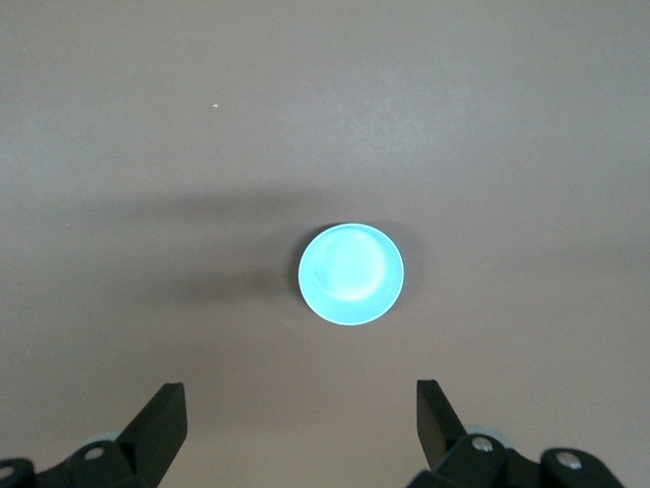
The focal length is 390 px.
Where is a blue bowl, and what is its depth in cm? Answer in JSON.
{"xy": [350, 269], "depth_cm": 48.8}
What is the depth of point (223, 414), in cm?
52.9
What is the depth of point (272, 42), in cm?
42.7
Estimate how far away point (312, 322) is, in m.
0.503
